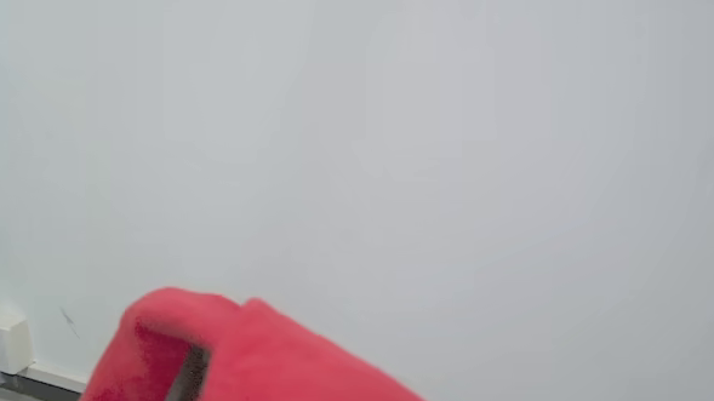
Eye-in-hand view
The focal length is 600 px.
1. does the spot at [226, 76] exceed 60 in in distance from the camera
No
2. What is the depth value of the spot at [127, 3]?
The spot at [127, 3] sits about 28.2 in away.
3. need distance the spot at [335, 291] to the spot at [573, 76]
I'd say 12.9 in.
